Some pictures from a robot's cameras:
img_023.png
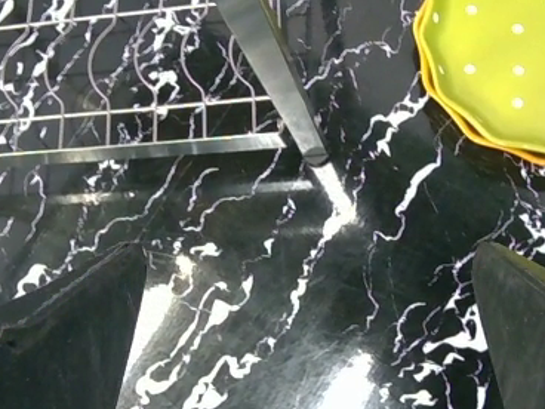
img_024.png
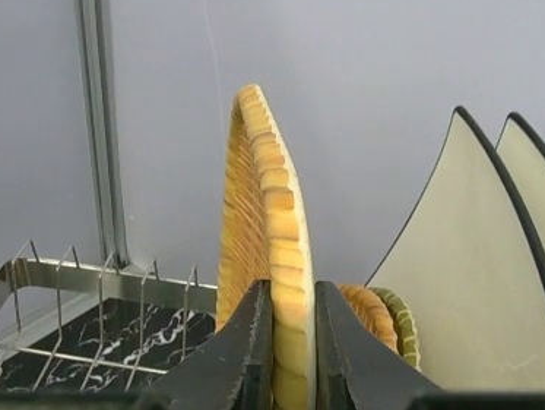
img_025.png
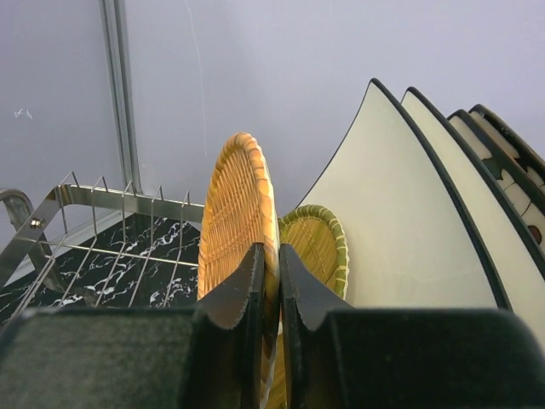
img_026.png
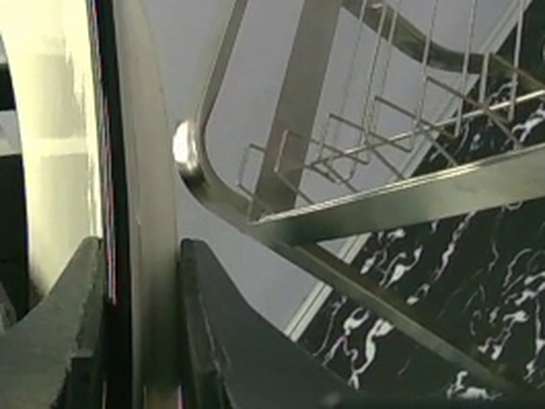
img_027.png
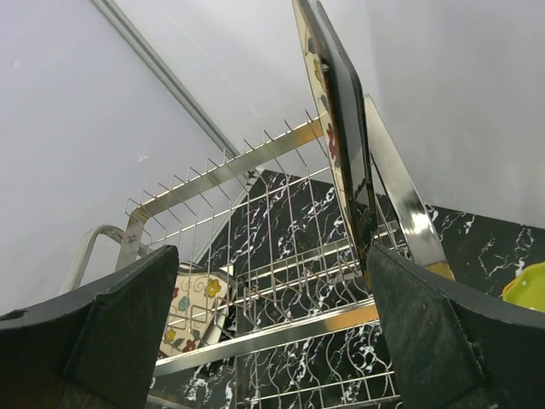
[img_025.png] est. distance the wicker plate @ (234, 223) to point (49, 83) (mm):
564
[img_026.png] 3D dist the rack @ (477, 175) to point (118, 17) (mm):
251
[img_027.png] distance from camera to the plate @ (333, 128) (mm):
163
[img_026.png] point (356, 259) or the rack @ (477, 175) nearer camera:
rack @ (477, 175)
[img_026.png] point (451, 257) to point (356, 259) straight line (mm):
133
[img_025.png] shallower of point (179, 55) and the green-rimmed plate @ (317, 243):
green-rimmed plate @ (317, 243)
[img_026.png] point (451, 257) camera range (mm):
839
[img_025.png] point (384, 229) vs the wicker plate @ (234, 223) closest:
point (384, 229)
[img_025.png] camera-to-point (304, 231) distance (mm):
283
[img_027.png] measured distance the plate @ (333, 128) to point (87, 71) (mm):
757
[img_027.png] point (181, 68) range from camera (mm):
781
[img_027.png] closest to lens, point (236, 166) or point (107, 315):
point (107, 315)
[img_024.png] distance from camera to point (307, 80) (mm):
567
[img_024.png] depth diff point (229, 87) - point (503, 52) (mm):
206
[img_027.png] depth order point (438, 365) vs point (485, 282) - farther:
point (485, 282)
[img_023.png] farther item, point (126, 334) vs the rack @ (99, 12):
rack @ (99, 12)
